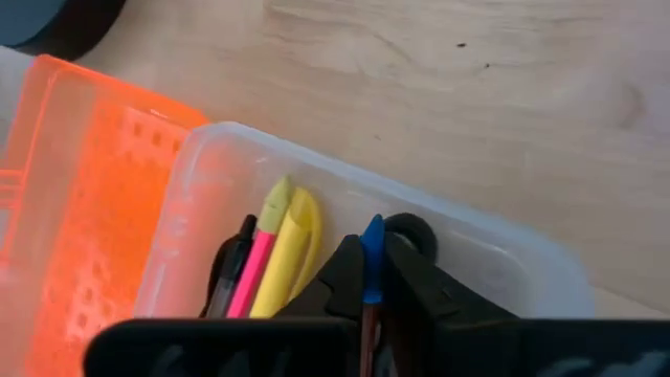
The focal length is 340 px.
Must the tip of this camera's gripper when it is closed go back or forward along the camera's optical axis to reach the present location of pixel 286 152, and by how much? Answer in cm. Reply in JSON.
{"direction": "forward", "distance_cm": 3.1}

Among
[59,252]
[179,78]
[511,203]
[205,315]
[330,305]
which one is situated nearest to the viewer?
[330,305]

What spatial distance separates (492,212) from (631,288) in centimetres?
4.0

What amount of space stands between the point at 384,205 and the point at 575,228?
0.058 meters

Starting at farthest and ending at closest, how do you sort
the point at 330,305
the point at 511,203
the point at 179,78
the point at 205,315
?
the point at 179,78
the point at 205,315
the point at 511,203
the point at 330,305

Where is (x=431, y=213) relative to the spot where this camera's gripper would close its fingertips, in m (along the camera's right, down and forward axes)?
(0.021, -0.011, 0.005)

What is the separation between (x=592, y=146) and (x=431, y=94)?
2.01 inches

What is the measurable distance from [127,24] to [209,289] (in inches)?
6.50

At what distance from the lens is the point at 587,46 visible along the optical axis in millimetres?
101

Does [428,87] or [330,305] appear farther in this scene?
[428,87]

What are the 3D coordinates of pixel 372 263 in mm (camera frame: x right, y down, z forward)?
(10, 21, 97)

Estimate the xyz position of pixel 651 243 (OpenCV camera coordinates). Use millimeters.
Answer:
(86, 15, 93)

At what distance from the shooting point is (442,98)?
11.9cm

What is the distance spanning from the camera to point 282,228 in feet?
0.430

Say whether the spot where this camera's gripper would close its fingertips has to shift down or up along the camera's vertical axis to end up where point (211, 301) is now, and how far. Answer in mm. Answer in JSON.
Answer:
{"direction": "down", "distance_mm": 27}

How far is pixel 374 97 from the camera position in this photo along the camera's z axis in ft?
0.426

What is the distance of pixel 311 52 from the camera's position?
0.469 ft

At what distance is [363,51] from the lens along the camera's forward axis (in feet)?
0.436

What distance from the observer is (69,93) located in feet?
0.648

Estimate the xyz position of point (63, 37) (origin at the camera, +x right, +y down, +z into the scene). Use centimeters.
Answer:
(-15.9, -8.8, 19.6)

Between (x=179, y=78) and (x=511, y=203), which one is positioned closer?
(x=511, y=203)

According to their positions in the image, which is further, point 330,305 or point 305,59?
point 305,59

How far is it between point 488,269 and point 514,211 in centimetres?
2.0

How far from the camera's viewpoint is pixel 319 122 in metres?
0.140

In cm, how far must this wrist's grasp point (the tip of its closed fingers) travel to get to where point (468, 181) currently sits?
3.9

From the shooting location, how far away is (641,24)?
9.6 cm

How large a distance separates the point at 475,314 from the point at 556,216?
6.1cm
